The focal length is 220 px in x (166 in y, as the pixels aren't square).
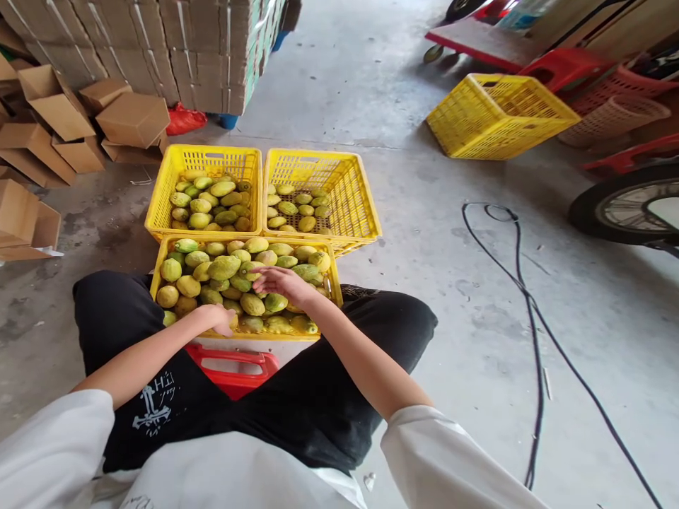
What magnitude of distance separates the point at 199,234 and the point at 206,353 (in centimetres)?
45.5

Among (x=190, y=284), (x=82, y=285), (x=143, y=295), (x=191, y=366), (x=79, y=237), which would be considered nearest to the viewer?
(x=82, y=285)

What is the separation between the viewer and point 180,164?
69.7 cm

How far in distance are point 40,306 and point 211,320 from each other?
0.847 m

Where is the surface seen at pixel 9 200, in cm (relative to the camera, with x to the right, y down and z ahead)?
(-97.2, -23.9, 31.9)

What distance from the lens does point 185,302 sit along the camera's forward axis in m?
0.468

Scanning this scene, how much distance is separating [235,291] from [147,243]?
507 millimetres

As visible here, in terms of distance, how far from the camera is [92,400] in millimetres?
148

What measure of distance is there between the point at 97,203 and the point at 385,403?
4.005 ft

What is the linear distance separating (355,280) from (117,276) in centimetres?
81.5

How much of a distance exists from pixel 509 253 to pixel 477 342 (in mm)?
558

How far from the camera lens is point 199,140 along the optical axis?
101.5cm

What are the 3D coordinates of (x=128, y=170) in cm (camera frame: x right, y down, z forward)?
(-92.0, -54.5, 73.4)

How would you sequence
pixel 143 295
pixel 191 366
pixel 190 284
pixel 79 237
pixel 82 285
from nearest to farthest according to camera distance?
pixel 82 285
pixel 143 295
pixel 191 366
pixel 190 284
pixel 79 237

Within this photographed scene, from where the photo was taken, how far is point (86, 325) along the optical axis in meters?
0.203

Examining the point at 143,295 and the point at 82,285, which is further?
the point at 143,295

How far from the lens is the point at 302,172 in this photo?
3.127 feet

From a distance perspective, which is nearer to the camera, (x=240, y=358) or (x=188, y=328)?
(x=188, y=328)

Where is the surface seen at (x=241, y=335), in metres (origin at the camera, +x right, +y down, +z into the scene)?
(-0.202, 0.248, 0.464)

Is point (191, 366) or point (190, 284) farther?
point (190, 284)

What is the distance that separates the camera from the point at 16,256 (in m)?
0.386

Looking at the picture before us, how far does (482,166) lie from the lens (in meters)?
1.735

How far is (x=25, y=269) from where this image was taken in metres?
0.430
